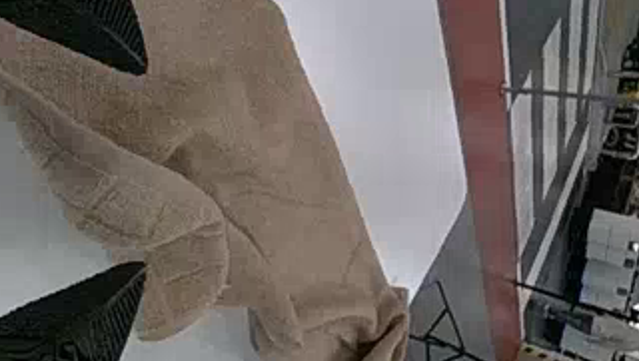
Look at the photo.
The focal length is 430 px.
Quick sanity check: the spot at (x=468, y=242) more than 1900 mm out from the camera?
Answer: Yes
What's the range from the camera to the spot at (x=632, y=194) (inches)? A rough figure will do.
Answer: Its depth is about 312 in.
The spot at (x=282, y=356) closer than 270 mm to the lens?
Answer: No
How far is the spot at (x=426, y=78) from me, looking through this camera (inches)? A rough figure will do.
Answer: I'd estimate 22 in.
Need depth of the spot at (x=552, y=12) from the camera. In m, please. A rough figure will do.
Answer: Around 4.05 m.
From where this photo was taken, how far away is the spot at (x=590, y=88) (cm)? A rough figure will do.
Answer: Somewhere near 637 cm.
